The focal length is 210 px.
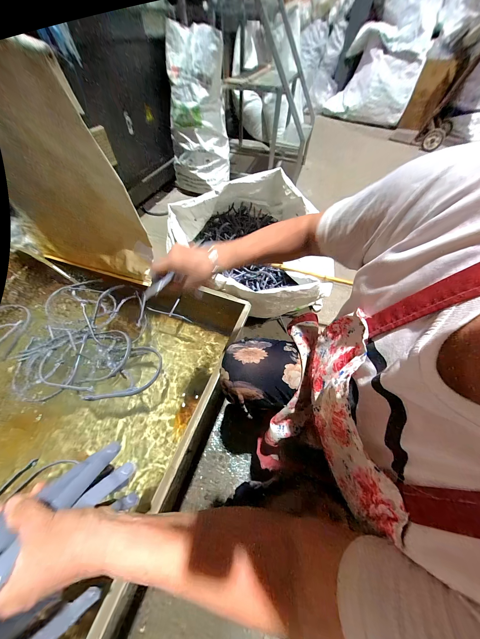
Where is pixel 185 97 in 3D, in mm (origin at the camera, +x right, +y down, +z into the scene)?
(-314, -1280, 1205)

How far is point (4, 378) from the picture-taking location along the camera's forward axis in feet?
1.98

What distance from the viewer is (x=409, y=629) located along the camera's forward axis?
127mm

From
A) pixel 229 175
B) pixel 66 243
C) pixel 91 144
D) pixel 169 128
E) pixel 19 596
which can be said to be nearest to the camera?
pixel 19 596

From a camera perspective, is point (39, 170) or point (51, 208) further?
point (51, 208)

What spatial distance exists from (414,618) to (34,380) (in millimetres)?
841

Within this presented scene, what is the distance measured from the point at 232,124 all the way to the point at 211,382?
2.52 meters

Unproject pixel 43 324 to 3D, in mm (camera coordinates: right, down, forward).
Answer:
(-657, 17, 700)

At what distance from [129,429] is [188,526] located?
50.3 cm

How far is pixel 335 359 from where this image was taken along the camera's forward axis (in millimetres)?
260

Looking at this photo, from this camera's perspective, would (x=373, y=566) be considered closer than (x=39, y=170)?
Yes

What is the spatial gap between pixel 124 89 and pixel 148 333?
1.29 m

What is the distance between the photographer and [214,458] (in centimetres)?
66.4

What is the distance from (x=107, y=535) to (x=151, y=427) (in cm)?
47.6

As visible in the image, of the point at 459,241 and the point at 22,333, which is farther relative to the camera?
the point at 22,333

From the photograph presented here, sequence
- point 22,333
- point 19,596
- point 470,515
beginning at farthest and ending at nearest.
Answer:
1. point 22,333
2. point 19,596
3. point 470,515

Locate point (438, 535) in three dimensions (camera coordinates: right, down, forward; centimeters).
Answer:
(12.4, 13.6, 13.1)

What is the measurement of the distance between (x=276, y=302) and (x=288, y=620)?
2.049 ft

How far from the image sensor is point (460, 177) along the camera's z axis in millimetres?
155

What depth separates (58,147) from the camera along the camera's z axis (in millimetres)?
502

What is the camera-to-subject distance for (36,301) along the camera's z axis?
0.75 m

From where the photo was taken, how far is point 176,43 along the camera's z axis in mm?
1173

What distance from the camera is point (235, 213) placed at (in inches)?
39.15
